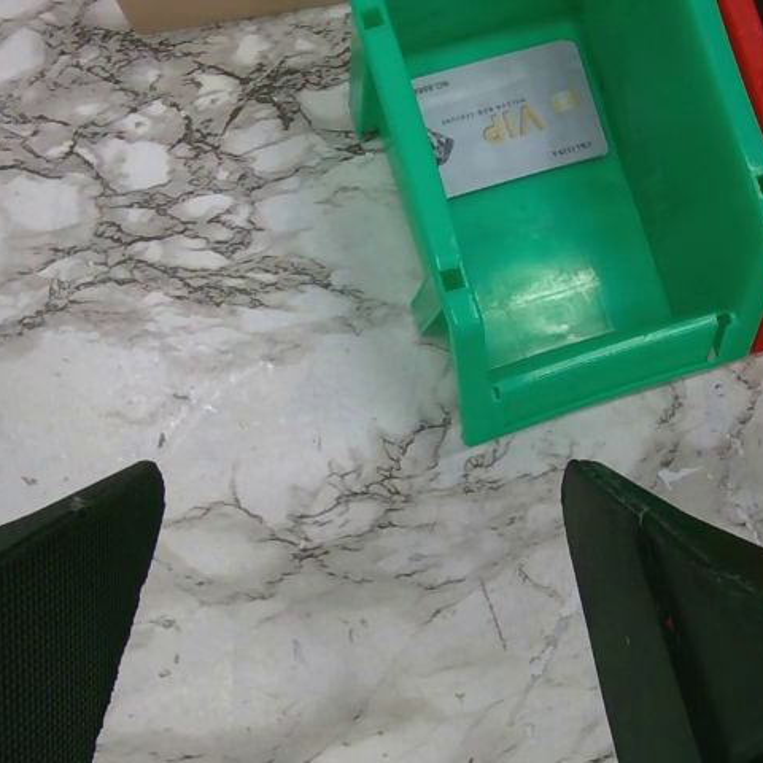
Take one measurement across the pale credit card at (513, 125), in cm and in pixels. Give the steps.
Real span ≈ 5.4 cm
Edges: (495, 58), (527, 174)
Span in pixels = √((527 - 495)² + (174 - 58)²) = 120 px
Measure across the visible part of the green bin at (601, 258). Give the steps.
Real span ≈ 12.1 cm
Edges: (410, 223), (752, 112)
Span in pixels = √((752 - 410)² + (223 - 112)²) = 360 px
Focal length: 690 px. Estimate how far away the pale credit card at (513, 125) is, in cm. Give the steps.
Depth = focal length × real span / span in pixels = 690 × 5.4 / 120 = 31.1 cm
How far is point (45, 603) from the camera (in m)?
0.098
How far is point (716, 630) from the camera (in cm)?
8.1
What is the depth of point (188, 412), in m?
0.287
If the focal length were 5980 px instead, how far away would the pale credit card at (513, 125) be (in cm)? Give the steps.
Depth = focal length × real span / span in pixels = 5980 × 5.4 / 120 = 269.1 cm
